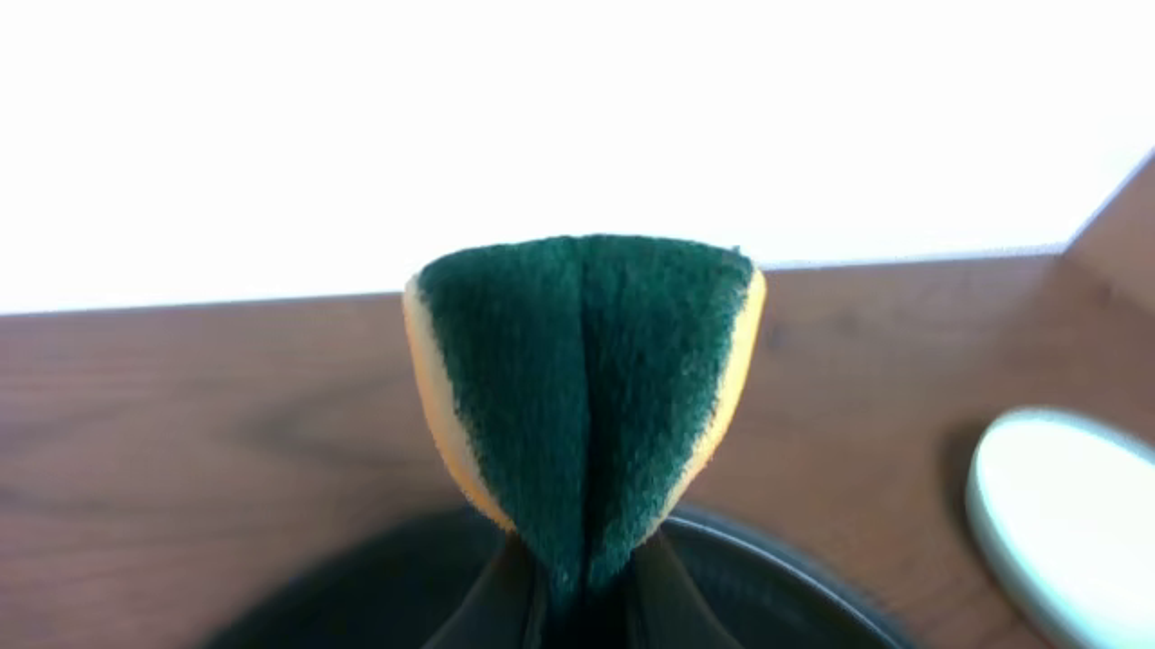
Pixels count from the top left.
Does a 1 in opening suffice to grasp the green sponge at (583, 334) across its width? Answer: no
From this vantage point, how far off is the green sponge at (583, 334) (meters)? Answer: 0.078
